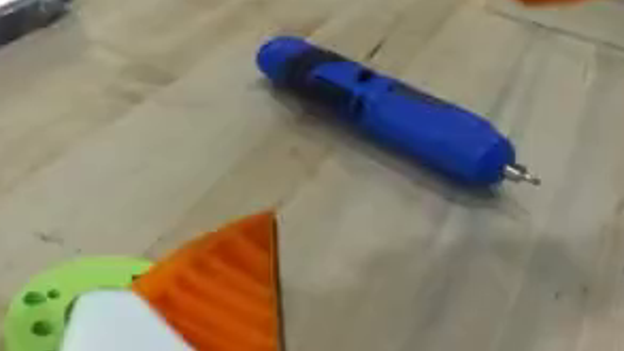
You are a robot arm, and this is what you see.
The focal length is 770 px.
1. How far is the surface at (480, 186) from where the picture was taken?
approximately 0.512 meters
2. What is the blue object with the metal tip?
It looks like an electric screwdriver.
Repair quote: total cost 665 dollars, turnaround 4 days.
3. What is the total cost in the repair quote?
The total cost is 665 dollars.
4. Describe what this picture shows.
A blue powered screwdriver lies on a wooden surface, with orange, white and lime green parts at the lower left.
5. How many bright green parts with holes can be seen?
Just one.
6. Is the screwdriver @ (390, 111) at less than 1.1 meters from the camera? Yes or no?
yes
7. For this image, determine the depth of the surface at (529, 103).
approximately 0.629 meters
